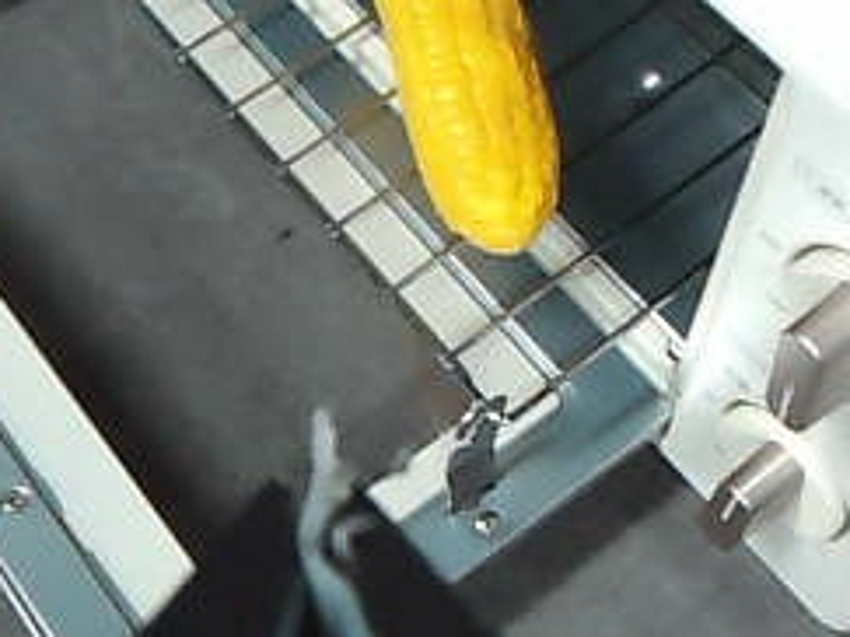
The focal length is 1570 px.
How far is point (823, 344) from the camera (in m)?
0.28
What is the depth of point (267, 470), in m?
0.45
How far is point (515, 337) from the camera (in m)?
0.46
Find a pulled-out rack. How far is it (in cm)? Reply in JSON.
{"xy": [260, 50], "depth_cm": 51.1}
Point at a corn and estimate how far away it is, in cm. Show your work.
Position in the image: (449, 26)
Edge pixels: (388, 44), (522, 2)
Apparent span = √((522 − 388)² + (44 − 2)²) = 140 px
Real span ≈ 3.5 cm
Depth = focal length × real span / apparent span = 1570 × 3.5 / 140 = 39.2 cm
